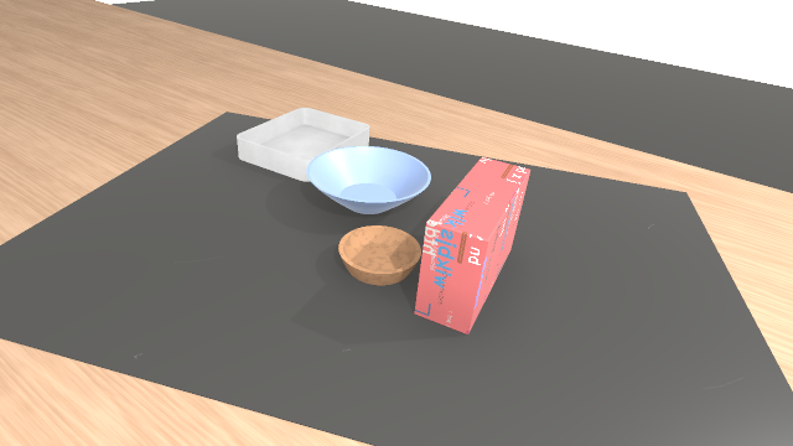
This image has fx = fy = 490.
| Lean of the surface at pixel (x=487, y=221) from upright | 90 degrees |
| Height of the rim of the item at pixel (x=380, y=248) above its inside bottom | 11 millimetres |
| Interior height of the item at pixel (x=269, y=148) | 19 millimetres |
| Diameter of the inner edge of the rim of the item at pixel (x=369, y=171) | 95 millimetres |
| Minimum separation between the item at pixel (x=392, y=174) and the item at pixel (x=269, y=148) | 12 millimetres |
